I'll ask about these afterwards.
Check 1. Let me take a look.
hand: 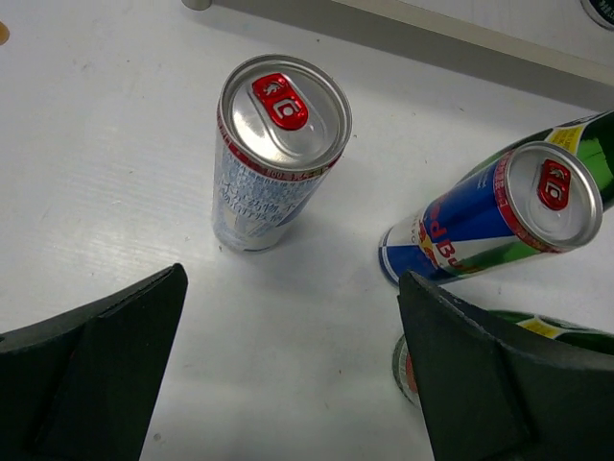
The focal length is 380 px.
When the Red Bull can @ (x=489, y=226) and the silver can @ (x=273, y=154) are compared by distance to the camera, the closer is the silver can.
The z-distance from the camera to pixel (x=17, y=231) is 227 millimeters.
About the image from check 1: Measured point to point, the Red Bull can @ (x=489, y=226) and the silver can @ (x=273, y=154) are 106 millimeters apart.
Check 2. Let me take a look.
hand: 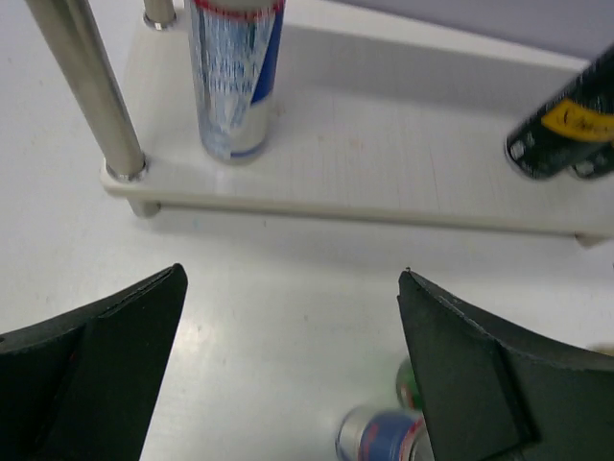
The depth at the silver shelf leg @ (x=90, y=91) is 195 millimeters.
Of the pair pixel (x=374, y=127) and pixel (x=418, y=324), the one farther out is pixel (x=374, y=127).
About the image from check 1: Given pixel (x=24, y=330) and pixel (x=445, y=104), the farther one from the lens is pixel (x=445, y=104).
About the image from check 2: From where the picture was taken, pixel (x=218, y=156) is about 289 millimeters away.
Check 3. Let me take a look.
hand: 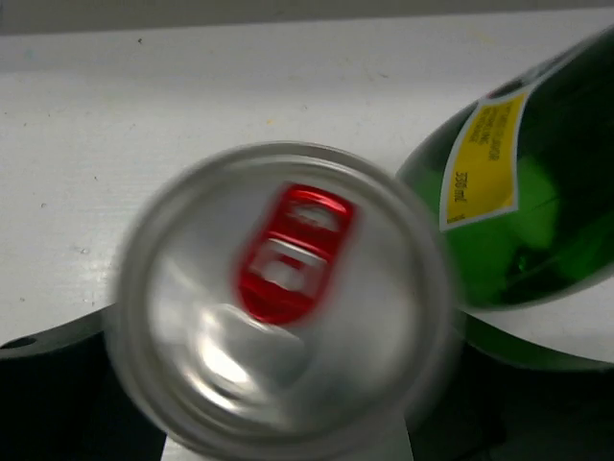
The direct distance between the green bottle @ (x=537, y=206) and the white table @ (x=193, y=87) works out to 190 millimeters.
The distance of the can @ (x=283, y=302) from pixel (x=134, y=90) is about 178 millimeters.
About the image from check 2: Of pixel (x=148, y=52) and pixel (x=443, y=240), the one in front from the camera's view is pixel (x=148, y=52).
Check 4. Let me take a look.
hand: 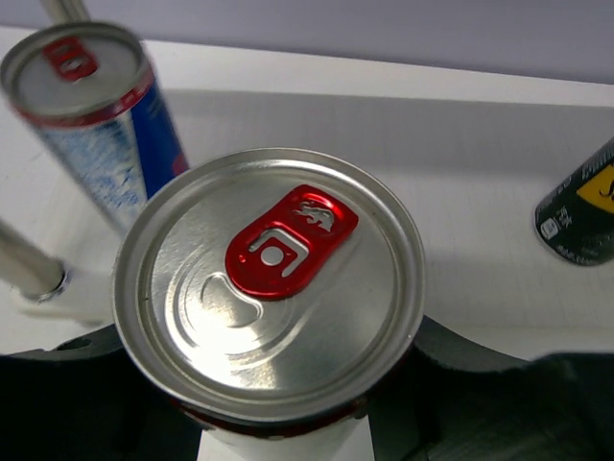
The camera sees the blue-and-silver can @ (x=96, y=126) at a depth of 138 millimeters.
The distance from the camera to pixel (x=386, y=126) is 304 millimeters.
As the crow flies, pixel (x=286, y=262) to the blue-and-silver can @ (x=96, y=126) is 108 millimeters.
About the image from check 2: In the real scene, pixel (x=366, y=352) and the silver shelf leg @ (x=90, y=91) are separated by 274 millimeters, point to point.
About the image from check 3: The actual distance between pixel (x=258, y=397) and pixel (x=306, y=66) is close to 188 millimeters.
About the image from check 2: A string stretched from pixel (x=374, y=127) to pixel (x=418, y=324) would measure 252 millimeters.
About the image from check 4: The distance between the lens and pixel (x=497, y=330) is 230 millimeters.
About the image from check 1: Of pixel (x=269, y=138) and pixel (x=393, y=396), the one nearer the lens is pixel (x=269, y=138).
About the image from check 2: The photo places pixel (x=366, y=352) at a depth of 322 millimeters.
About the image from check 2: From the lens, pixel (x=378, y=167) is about 322 millimeters away.
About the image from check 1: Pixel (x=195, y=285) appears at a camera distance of 245 millimeters.
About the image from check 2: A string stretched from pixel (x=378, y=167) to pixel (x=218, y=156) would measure 134 millimeters.
